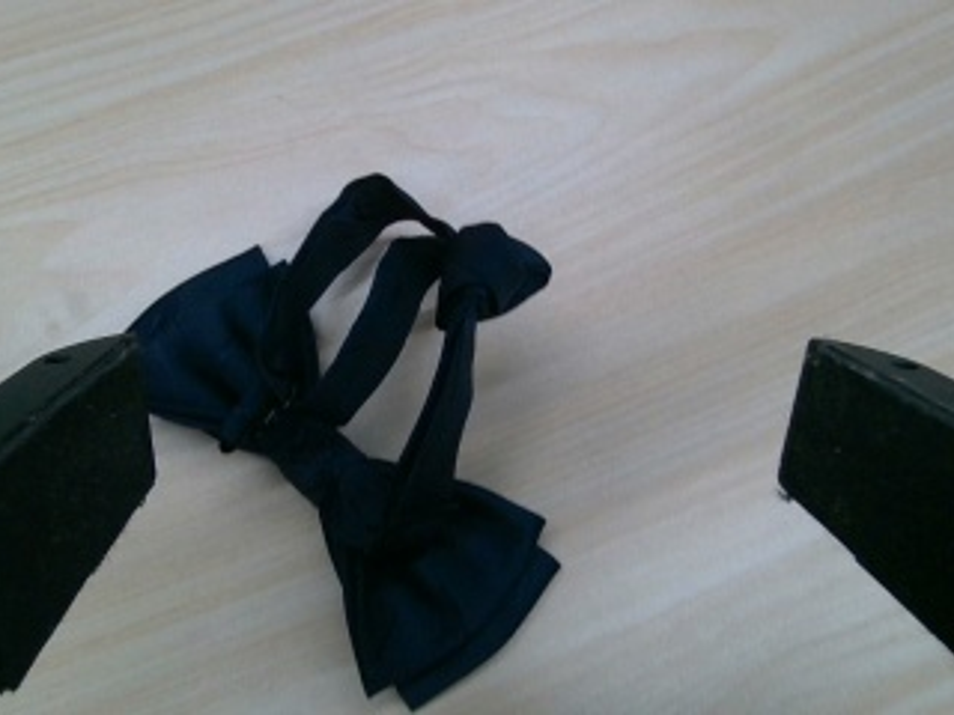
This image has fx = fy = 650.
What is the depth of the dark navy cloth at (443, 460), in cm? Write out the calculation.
Real size ~ 9.9 cm
Edge pixels: (292, 261), (541, 588)
Size in pixels = sqrt((541 - 292)**2 + (588 - 261)**2) = 411 px
Distance from the camera = focal length * real size / size in pixels = 650 * 9.9 / 411 = 15.7 cm
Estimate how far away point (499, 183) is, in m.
0.180
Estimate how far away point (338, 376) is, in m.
0.154
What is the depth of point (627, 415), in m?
0.165
